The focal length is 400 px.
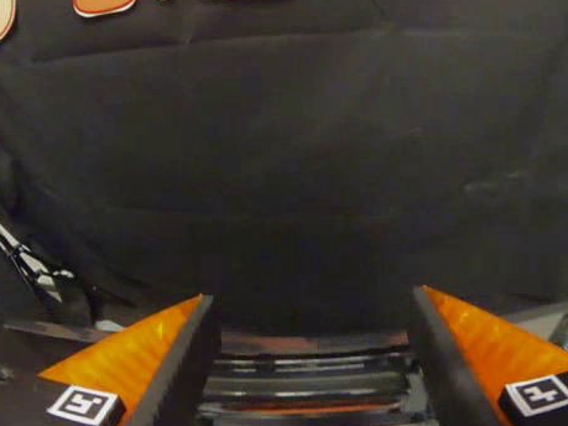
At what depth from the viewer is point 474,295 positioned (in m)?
0.94

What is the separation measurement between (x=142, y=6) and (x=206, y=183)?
0.39 meters

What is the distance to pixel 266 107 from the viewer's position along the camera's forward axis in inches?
25.24

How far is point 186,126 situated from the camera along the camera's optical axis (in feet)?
2.23

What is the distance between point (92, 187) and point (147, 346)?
0.82m

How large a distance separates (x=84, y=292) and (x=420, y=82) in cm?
125.6

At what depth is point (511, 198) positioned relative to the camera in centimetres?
73.1

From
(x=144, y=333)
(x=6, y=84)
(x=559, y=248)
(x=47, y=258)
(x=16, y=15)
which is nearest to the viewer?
(x=144, y=333)

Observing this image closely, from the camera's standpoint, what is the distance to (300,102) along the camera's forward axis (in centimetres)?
63.1

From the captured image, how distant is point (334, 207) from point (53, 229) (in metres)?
0.83

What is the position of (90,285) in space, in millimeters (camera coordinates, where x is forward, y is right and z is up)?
(1233, -653, -315)

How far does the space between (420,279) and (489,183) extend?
1.053 ft

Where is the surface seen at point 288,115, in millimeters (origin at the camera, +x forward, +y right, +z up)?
(649, 7, 185)

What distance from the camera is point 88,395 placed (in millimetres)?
83

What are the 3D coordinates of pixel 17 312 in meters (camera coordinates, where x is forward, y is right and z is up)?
(0.972, -0.799, -0.401)

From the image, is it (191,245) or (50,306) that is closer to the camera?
(191,245)

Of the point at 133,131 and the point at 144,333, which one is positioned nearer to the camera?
the point at 144,333

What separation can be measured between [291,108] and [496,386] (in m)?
0.61

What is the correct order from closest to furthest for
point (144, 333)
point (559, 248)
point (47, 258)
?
point (144, 333)
point (559, 248)
point (47, 258)

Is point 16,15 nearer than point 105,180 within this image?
Yes

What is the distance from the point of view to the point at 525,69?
550 mm

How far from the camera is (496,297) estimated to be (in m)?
0.94

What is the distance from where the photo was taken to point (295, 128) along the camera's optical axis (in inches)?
26.20
